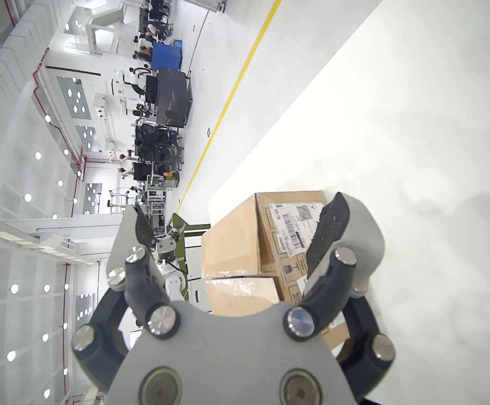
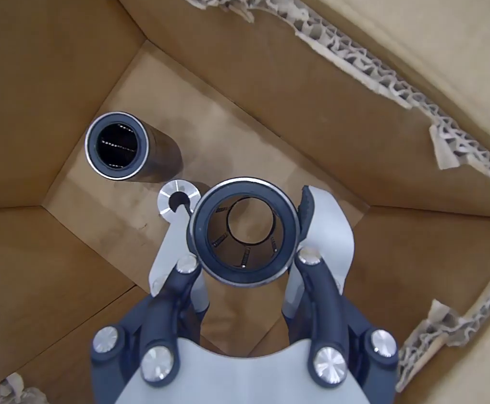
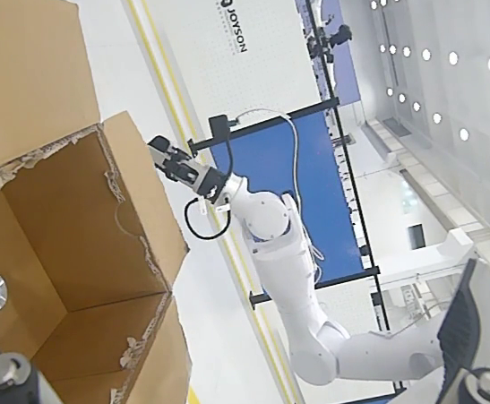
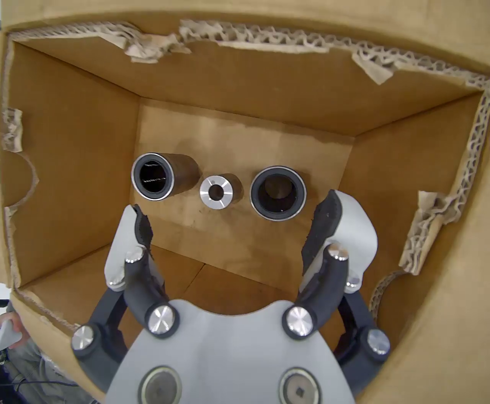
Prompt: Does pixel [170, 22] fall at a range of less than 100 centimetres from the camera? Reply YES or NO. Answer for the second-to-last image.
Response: NO

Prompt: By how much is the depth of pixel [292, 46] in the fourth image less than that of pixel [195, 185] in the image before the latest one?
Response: 69.1 centimetres

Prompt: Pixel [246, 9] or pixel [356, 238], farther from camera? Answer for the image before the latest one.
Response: pixel [356, 238]

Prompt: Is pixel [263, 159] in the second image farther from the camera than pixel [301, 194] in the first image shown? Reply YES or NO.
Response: NO

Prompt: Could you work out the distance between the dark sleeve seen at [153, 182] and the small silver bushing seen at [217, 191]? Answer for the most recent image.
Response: 7.5 centimetres

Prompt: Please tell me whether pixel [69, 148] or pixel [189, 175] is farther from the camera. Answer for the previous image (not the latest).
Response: pixel [189, 175]

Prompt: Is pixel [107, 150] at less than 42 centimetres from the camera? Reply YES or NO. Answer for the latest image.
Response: YES

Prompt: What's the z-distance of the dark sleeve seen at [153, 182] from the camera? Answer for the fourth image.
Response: 21.0 centimetres

